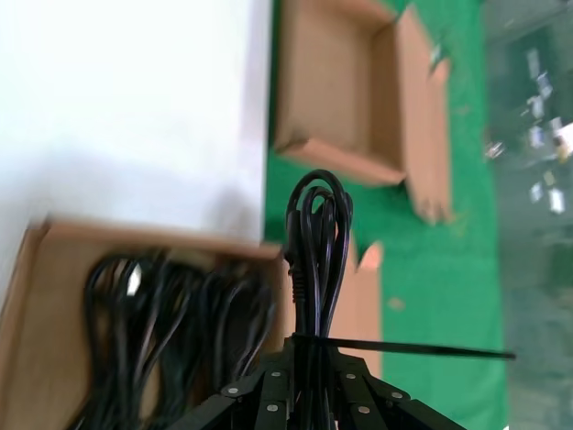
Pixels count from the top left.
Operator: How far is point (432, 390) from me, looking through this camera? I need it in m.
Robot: I'd estimate 0.529 m.
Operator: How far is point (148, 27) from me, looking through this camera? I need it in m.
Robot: I'd estimate 0.321 m.
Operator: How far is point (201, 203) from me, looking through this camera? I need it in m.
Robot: I'd estimate 0.332 m.
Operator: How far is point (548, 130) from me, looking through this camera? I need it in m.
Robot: I'd estimate 3.102 m.
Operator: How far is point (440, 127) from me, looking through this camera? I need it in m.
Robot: I'd estimate 0.640 m.
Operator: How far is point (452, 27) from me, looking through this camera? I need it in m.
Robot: I'd estimate 0.723 m.
